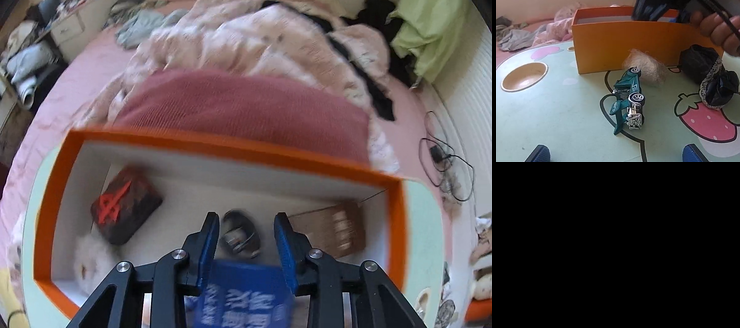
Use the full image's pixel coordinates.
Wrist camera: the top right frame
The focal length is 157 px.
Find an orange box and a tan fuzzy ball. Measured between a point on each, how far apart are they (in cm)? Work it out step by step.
Orange box: at (629, 48), depth: about 17.8 cm
Tan fuzzy ball: at (647, 69), depth: about 15.9 cm
Difference in the image plane: about 3.3 cm
Depth difference = 17.8 - 15.9 = 1.9 cm
Distance = sqrt(difference in the image plane^2 + depth difference^2) = sqrt(3.3^2 + 1.9^2) = 3.8 cm
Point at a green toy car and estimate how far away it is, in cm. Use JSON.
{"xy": [629, 101], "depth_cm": 11.7}
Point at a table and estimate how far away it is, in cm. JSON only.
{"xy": [566, 157], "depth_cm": 10.8}
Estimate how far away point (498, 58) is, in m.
0.695
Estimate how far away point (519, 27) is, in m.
1.046
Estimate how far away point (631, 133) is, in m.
0.125
